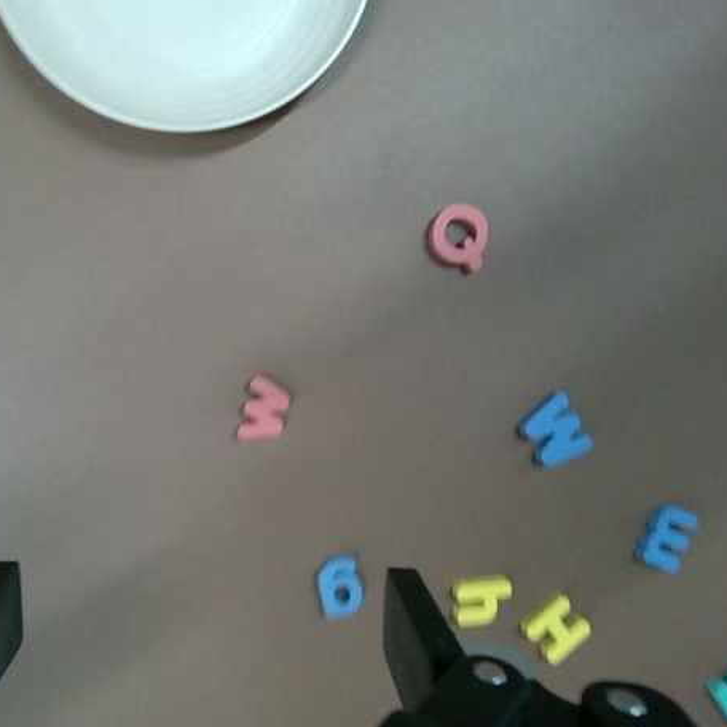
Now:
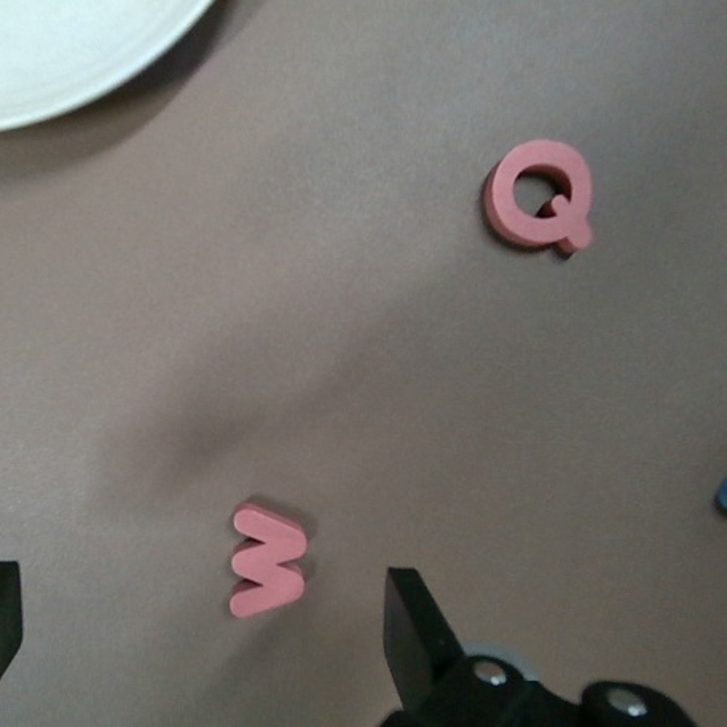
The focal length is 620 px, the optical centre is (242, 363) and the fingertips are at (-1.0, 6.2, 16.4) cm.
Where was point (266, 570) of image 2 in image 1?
[263, 416]
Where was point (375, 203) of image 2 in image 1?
[367, 220]
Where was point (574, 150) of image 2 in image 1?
[482, 213]
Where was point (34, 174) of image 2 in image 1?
[169, 156]
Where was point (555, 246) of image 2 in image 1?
[462, 266]
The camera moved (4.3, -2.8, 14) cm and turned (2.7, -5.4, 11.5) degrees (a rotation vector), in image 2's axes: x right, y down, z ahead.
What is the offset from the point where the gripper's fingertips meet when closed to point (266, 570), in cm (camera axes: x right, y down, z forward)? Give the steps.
Same point in image 1: (263, 416)
Lens distortion: small
Without the rotation = (263, 416) rotated by (-2.7, 5.4, -11.5) degrees = (335, 435)
Parallax in y = 435 - 570 = -135 px
Pixels from centre = 435 - 363 = 72 px
Depth = (focal length * move down - pixels from centre * move ahead) / parallax = (620 * (-2.8) - 72 * 14) / (-135) = (-1736 - 1008) / (-135) = -2744 / (-135) = 20.3 cm
Right of the camera = (x - centre x) * depth / focal length = (266 - 242) * 20.3 / 620 = 0.8 cm
Down from the camera = (y - centre y) * depth / focal length = (570 - 363) * 20.3 / 620 = 6.8 cm
Offset = (right, down, depth) - fingertips = (0.8, 6.8, 20.3) - (-1.0, 6.2, 16.4) = (1.8, 0.6, 3.9) cm
Between the fingers? no
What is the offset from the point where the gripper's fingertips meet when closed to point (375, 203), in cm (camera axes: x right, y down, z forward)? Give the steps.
Same point in image 1: (367, 220)
Lens distortion: small
Without the rotation = (367, 220) rotated by (-2.7, 5.4, -11.5) degrees = (398, 220)
Parallax in x = 398 - 375 = 23 px
Pixels from centre = 398 - 242 = 156 px
Depth = (focal length * move right - pixels from centre * move ahead) / parallax = (620 * 4.3 - 156 * 14) / 23 = (2666 - 2184) / 23 = 482 / 23 = 21.0 cm
Right of the camera = (x - centre x) * depth / focal length = (375 - 242) * 21.0 / 620 = 4.5 cm
Down from the camera = (y - centre y) * depth / focal length = (203 - 363) * 21.0 / 620 = -5.4 cm
Offset = (right, down, depth) - fingertips = (4.5, -5.4, 21.0) - (-1.0, 6.2, 16.4) = (5.5, -11.6, 4.6) cm
Between the fingers? no
